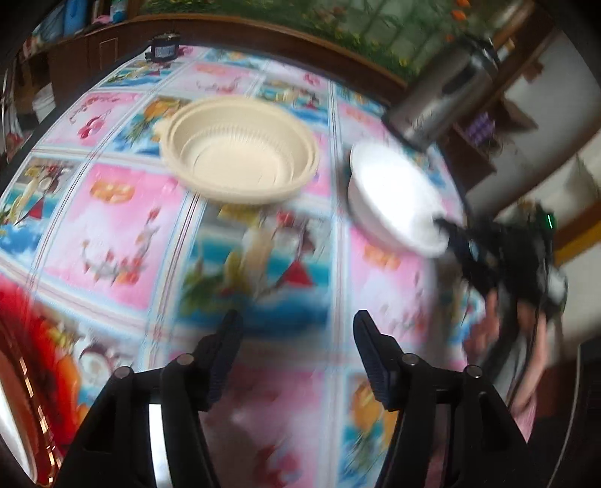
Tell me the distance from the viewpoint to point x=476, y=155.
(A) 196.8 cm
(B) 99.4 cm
(B) 99.4 cm
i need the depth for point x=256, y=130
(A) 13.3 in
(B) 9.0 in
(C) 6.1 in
(B) 9.0 in
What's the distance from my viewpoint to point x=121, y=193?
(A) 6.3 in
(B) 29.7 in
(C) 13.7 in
(A) 6.3 in
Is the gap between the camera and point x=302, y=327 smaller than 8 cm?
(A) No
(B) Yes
(A) No
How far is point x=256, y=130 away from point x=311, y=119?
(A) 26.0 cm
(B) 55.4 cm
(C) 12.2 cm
(C) 12.2 cm
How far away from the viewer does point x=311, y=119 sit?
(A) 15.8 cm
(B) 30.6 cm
(B) 30.6 cm
